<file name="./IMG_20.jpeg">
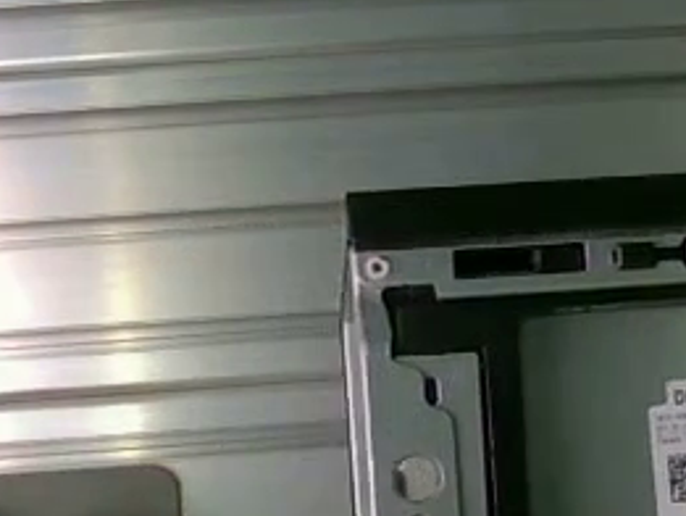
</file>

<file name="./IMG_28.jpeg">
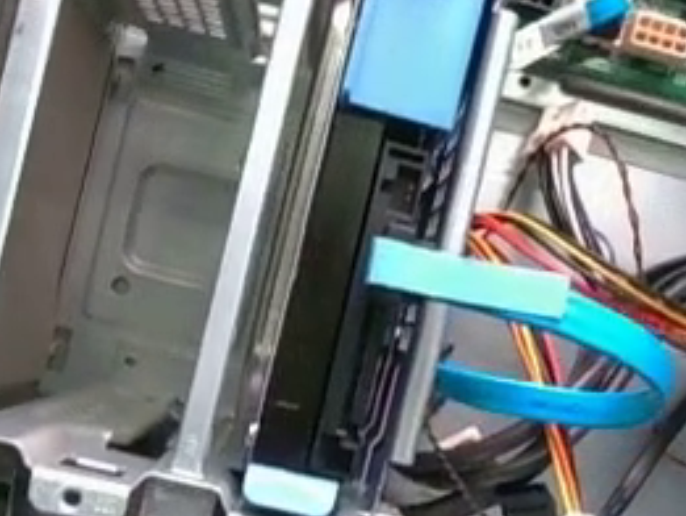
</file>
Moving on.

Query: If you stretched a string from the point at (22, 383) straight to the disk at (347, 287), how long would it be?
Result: 147 mm
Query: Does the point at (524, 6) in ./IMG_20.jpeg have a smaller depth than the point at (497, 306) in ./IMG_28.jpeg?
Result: no
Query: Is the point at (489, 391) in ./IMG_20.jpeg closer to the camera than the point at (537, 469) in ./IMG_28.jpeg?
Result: yes
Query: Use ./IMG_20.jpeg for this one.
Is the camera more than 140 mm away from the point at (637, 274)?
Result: yes
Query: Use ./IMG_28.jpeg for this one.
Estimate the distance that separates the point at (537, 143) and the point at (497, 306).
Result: 162 mm
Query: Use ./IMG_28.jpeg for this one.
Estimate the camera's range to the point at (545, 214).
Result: 341 mm
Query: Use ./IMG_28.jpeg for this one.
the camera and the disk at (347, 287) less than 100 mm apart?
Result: no
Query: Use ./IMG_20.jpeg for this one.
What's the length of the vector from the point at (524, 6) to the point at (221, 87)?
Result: 116 mm
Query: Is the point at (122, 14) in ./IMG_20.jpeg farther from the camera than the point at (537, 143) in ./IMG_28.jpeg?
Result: yes
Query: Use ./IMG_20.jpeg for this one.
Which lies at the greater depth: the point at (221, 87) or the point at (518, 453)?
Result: the point at (221, 87)
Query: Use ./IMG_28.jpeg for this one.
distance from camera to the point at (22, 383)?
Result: 300 mm
